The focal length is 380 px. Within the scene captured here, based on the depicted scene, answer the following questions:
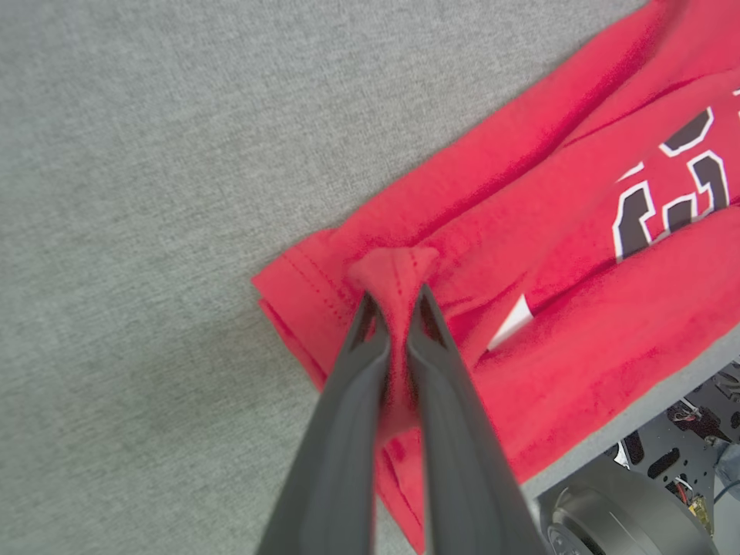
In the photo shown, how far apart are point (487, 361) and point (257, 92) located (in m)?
0.13

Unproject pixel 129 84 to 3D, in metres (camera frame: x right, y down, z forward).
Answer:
(-0.077, -0.062, 0.124)

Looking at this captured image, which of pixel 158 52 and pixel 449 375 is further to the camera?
pixel 158 52

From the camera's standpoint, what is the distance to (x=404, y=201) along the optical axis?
0.14 metres

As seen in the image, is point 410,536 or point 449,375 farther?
point 410,536

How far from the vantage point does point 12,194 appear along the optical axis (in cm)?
12.2

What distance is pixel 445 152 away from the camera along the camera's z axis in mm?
139

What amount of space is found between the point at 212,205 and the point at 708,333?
236mm

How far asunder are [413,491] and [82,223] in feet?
0.49

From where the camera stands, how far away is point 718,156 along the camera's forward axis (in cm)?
16.7

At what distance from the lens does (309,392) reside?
148mm

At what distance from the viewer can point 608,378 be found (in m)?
0.17

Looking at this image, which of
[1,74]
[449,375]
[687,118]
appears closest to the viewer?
[449,375]

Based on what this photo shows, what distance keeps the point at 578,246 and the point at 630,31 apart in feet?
0.32

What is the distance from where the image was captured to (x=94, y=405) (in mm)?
135

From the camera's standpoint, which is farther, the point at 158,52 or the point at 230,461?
the point at 230,461

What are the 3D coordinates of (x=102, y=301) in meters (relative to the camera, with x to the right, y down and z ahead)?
(-0.088, 0.008, 0.130)

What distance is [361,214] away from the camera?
0.444 ft

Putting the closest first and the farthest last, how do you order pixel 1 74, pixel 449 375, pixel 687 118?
pixel 449 375
pixel 1 74
pixel 687 118

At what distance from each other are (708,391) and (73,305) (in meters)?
0.65

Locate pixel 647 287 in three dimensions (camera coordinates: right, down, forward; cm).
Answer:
(12.5, 0.5, 15.8)

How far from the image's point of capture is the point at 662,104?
0.15 meters

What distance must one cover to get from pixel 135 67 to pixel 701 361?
0.29m
